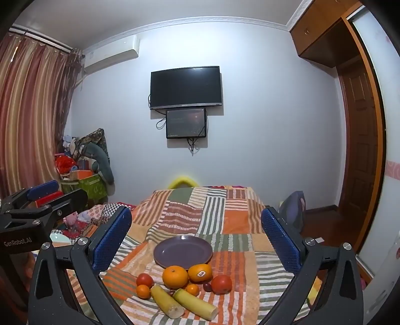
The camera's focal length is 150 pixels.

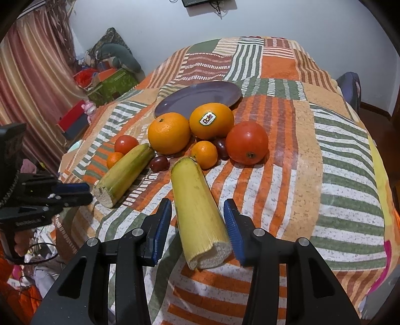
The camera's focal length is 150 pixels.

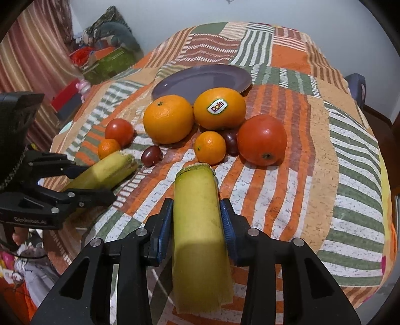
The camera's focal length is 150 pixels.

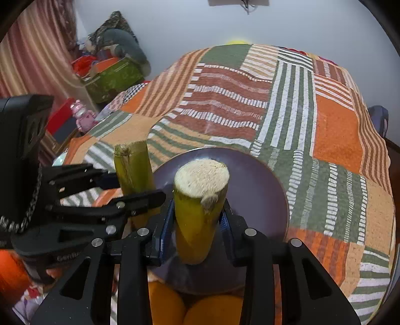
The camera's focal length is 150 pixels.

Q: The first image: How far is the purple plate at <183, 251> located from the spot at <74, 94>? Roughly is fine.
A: approx 2.5m
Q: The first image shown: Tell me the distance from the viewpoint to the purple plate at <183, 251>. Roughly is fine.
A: Somewhere near 0.5m.
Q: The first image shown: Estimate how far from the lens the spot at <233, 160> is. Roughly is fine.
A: That's 1.5m.
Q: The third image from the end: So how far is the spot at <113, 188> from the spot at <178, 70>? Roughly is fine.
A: Approximately 0.5m.
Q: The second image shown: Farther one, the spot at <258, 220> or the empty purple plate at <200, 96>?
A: The empty purple plate at <200, 96> is more distant.
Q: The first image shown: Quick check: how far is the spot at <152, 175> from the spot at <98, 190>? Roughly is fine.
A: ~0.7m
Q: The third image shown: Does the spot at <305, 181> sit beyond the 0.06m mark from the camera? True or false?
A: true
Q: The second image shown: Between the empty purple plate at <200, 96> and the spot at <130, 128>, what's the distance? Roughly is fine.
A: I'd say 0.2m.
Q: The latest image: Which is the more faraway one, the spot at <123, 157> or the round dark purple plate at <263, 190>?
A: Farther: the round dark purple plate at <263, 190>
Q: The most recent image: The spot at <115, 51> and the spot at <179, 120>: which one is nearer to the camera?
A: The spot at <179, 120>.
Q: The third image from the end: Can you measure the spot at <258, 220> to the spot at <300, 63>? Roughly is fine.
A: Approximately 0.5m.
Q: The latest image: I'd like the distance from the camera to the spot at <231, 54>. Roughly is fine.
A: I'd estimate 0.3m.
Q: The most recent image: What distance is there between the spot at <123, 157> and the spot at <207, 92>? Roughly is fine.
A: approx 0.3m
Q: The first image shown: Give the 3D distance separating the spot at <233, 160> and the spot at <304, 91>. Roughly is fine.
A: approx 1.2m
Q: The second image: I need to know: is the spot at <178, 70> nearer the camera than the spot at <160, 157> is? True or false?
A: false
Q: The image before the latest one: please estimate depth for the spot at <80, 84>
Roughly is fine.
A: Maybe 0.7m.
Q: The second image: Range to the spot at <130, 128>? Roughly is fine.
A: 0.4m, roughly.
